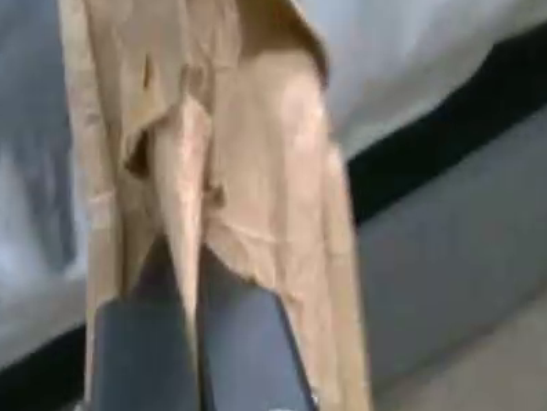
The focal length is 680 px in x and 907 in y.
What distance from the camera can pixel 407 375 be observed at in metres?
0.95

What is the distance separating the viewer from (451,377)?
94.7 cm

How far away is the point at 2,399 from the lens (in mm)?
587

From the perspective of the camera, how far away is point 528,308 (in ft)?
3.44

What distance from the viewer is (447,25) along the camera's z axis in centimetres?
79.0

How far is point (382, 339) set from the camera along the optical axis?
0.91 metres

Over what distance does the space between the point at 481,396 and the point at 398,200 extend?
0.21 metres

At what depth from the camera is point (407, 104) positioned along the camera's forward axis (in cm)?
80.2

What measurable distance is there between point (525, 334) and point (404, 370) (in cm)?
17.3

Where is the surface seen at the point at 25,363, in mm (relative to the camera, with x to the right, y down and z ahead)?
(-226, 108, 589)

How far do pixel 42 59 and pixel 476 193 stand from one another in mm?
619

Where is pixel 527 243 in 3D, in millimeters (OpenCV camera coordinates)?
(340, 39, 1034)

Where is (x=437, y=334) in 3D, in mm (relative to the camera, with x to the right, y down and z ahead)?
(208, 128, 966)

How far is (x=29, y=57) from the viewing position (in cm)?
51.1

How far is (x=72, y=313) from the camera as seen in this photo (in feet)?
1.90
